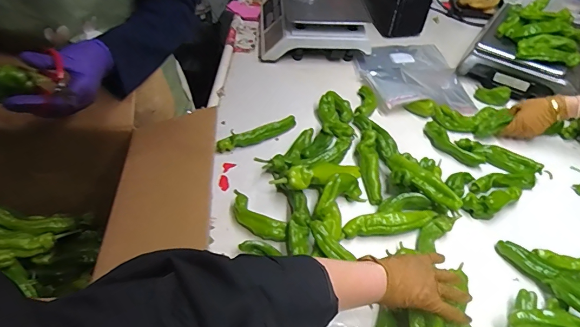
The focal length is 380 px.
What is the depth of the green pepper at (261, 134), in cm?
87.8
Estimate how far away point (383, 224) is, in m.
0.712
